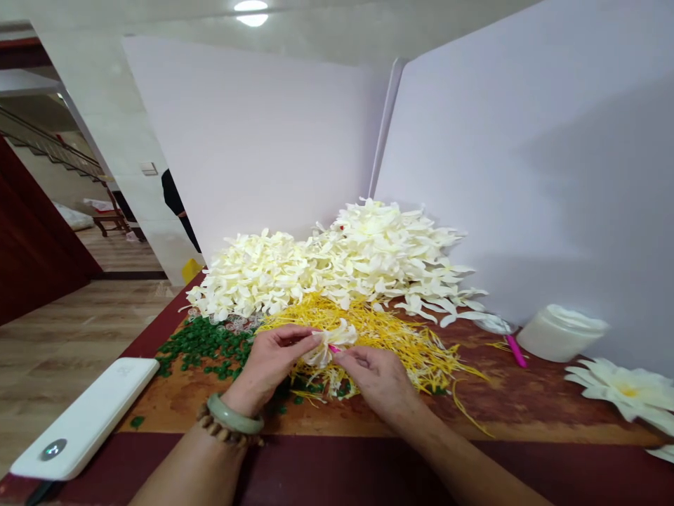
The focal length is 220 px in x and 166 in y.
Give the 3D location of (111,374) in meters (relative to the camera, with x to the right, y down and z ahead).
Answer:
(-0.325, 0.236, 0.262)

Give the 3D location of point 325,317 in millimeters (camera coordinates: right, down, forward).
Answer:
(-23, 153, 398)

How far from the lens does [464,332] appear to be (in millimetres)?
461

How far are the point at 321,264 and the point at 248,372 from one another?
35.5 cm

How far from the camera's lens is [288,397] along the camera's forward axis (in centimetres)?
29.5

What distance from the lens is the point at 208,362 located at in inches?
12.96

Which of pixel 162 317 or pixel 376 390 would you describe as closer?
pixel 376 390

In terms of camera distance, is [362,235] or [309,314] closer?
[309,314]

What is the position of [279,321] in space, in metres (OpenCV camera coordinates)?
(-0.102, 0.162, 0.381)

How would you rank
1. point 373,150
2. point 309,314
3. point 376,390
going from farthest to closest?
point 373,150 → point 309,314 → point 376,390

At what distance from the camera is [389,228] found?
45.3 centimetres

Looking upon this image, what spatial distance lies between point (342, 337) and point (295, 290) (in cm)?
15.4

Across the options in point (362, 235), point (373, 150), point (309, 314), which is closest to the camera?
point (309, 314)

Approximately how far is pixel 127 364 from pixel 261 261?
12.08 inches

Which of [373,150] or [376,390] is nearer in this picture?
[376,390]

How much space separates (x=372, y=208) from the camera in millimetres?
518

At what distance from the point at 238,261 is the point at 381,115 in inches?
21.74

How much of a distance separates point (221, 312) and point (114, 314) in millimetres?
1924

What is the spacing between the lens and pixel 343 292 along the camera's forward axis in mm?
460

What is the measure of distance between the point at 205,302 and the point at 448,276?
21.32 inches

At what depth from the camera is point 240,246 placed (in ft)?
1.514

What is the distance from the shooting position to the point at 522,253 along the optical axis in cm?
79.5

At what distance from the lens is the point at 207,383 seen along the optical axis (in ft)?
0.973
